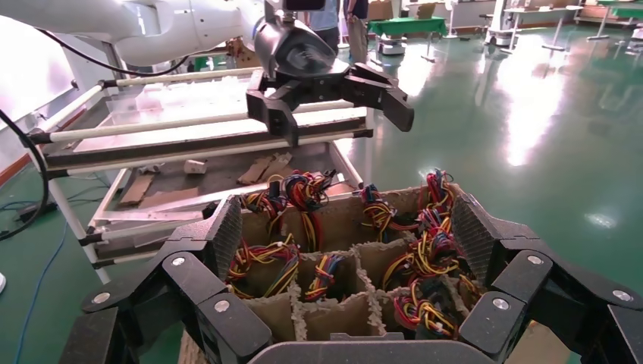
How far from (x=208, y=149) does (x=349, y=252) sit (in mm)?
832

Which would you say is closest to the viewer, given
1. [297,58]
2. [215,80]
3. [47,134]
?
[297,58]

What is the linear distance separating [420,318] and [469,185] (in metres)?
1.956

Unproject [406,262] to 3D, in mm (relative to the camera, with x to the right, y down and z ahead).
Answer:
(109, 101, 438)

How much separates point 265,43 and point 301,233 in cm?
28.2

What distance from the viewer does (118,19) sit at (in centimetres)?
50.5

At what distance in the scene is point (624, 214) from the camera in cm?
177.7

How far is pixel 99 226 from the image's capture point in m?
1.302

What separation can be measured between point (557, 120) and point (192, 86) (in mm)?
2891

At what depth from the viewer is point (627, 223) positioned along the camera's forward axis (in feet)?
5.657

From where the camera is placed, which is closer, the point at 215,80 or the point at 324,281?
the point at 324,281

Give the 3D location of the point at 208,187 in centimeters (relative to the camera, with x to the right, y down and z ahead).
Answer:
(-54.8, 1.0, 157.8)

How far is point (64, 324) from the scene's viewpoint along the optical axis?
1440 mm

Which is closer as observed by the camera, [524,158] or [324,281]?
[324,281]

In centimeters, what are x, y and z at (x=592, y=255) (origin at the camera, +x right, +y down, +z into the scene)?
(127.4, 33.3, 155.1)

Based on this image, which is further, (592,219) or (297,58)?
(592,219)

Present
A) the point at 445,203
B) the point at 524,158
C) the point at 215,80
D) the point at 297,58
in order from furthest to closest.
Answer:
the point at 524,158
the point at 215,80
the point at 445,203
the point at 297,58

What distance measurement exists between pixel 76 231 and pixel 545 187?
2420 millimetres

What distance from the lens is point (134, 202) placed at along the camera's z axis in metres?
1.500

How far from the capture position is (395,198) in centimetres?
53.2

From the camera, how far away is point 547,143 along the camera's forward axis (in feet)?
8.121

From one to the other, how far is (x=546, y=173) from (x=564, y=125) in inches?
34.96

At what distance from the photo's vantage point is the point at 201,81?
1.654m
